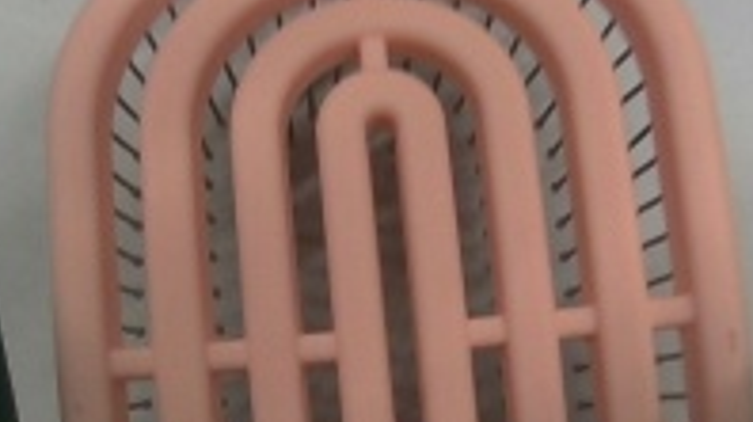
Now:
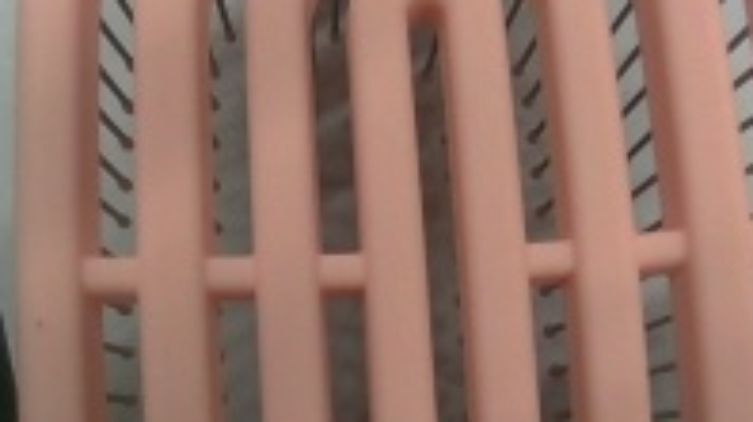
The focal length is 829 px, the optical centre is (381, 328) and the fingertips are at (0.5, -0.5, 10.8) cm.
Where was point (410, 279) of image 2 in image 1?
[373, 351]
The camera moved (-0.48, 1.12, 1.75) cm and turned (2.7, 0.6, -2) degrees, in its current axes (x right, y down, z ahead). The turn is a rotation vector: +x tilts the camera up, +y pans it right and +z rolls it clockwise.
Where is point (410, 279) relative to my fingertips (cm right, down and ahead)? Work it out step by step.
Match in image 1: (373, 351)
Lens distortion: small
With the camera's turn undone = (373, 351) rotated by (-2.7, -0.6, 2) degrees = (363, 390)
Disparity in y = 390 - 279 = 111 px
Pixels from centre = 390 - 328 = 62 px
Depth = (focal length × move down - pixels from centre × move ahead) / disparity = (829 × 1.12 - 62 × 1.75) / 111 = (928.48 - 108.5) / 111 = 819.98 / 111 = 7.4 cm
Right of the camera = (x - centre x) × depth / focal length = (410 - 381) × 7.4 / 829 = 0.3 cm
Down from the camera = (y - centre y) × depth / focal length = (279 - 328) × 7.4 / 829 = -0.4 cm
From the fingertips = (right, down, depth) - fingertips = (0.3, -0.4, 7.4) - (0.5, -0.5, 10.8) = (-0.2, 0.1, -3.4) cm
Between the fingers? maybe
